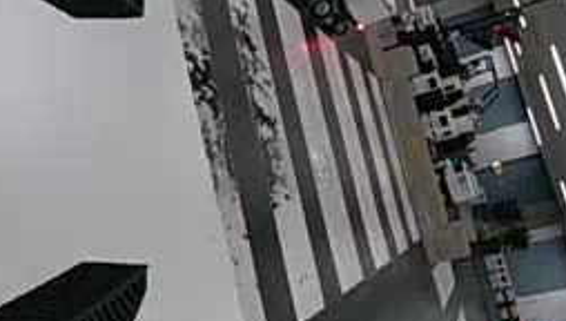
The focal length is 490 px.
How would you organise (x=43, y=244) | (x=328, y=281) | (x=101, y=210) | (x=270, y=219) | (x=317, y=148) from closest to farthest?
(x=43, y=244) < (x=101, y=210) < (x=270, y=219) < (x=328, y=281) < (x=317, y=148)

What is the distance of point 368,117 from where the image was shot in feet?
17.78

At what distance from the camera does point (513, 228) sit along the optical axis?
526.71 inches

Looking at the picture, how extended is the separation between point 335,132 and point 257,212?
1750mm

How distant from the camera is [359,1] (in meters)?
4.28

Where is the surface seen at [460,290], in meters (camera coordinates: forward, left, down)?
(8.170, -3.039, 2.233)

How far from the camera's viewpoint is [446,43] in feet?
31.55

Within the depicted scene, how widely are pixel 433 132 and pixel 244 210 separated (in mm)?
7271

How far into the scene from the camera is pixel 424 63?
8898 millimetres

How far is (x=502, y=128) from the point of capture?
13.59 m

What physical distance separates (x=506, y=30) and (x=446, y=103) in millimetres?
3247

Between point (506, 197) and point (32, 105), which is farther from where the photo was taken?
point (506, 197)

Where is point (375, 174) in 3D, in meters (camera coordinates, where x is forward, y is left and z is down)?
(4.947, -0.957, 0.145)

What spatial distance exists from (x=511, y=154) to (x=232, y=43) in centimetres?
1274.5

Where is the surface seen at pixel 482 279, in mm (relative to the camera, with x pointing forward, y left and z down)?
(12677, -5333, 3187)

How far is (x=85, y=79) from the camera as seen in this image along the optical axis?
56.0 centimetres

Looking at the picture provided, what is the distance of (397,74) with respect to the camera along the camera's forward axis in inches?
262.86

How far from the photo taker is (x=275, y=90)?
10.133ft

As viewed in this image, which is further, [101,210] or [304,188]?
[304,188]

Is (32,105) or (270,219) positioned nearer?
(32,105)

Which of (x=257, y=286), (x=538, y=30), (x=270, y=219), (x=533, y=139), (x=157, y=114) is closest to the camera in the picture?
(x=157, y=114)

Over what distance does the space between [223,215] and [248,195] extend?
0.905 ft

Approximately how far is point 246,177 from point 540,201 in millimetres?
13034
